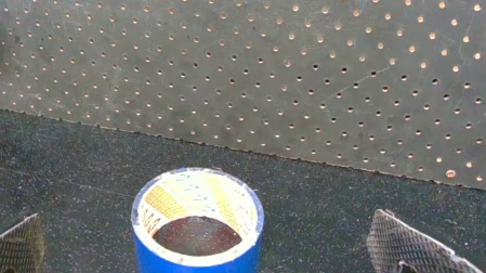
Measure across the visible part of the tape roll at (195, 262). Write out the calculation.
Real size ≈ 8.0 cm
Edge pixels: (133, 234), (261, 234)
Size in pixels = 261 − 133 = 128 px
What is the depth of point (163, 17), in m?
0.35
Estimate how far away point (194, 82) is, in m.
0.37
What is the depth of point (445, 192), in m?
0.34
